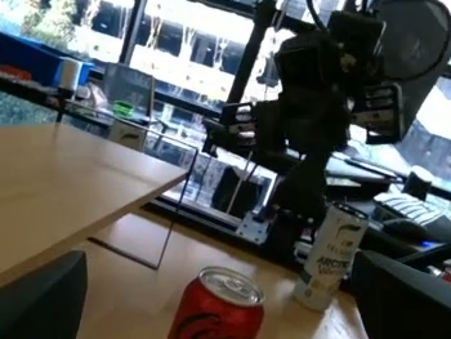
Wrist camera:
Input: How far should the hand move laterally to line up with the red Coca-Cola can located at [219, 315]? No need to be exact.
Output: The left/right displacement of the red Coca-Cola can located at [219, 315] relative to the tool tip is 0.02 meters to the right.
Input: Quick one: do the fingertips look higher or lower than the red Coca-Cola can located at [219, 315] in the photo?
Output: In the photo, the fingertips appear higher than the red Coca-Cola can located at [219, 315].
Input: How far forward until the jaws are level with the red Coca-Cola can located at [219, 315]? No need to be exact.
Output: The remaining forward travel before the fingers are even with the red Coca-Cola can located at [219, 315] is 0.16 meters.
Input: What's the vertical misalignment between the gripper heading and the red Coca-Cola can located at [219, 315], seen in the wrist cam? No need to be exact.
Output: Aligning the fingers with the red Coca-Cola can located at [219, 315], as seen in the wrist camera, takes a vertical move of 0.13 meters down.
